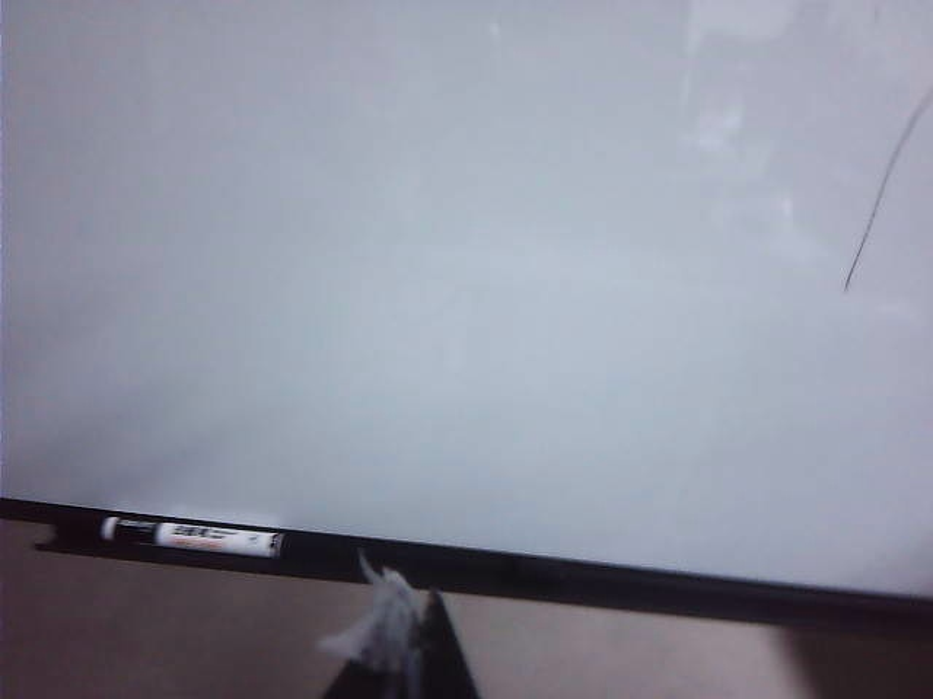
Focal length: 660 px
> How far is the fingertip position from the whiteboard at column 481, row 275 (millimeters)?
305 mm
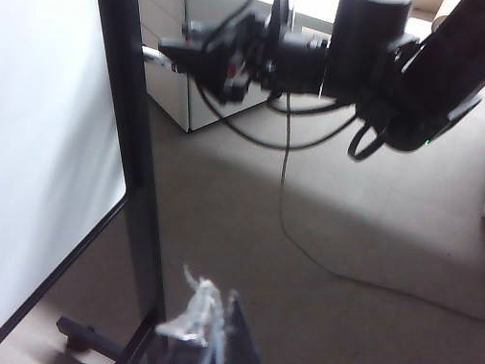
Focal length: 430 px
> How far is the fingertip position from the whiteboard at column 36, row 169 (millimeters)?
345 mm
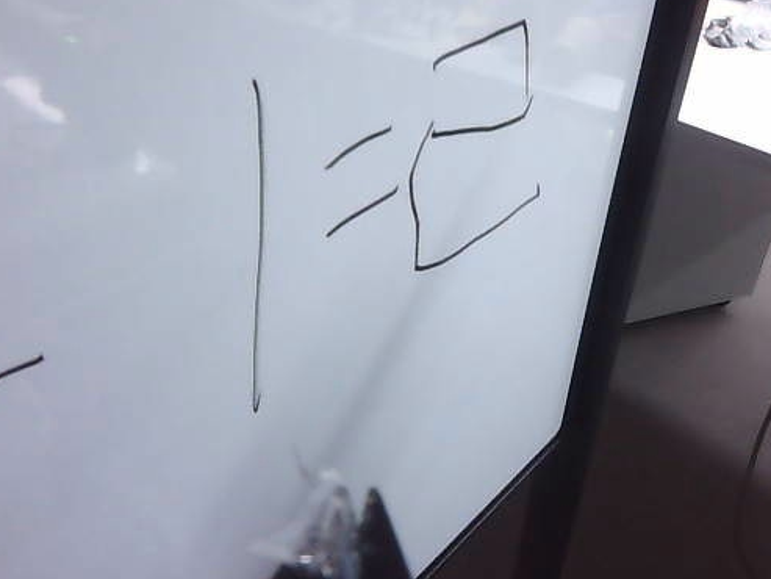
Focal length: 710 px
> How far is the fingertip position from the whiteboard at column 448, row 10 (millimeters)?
206 mm
